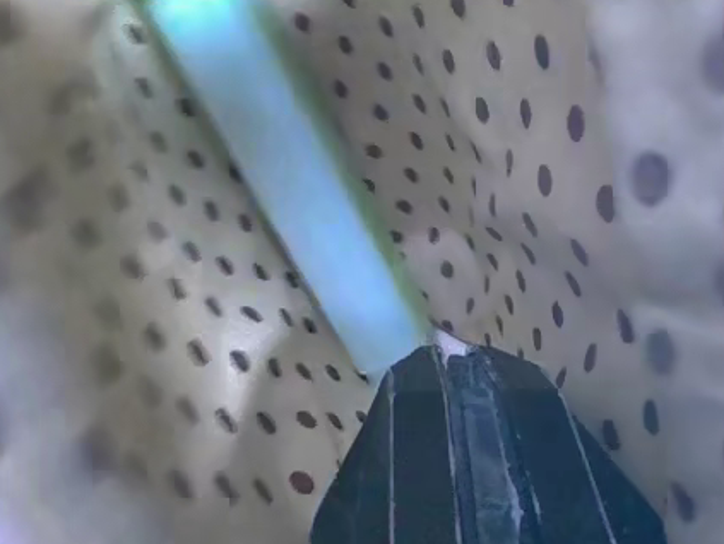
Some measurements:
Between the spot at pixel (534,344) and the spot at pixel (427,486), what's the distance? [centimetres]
3.7 cm.
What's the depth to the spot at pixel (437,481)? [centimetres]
6.4 cm.
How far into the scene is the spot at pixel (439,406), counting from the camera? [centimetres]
7.3 cm.
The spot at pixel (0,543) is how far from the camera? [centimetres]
9.3 cm.
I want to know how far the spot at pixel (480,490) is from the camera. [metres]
0.063 m.
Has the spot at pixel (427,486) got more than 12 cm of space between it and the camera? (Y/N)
N.
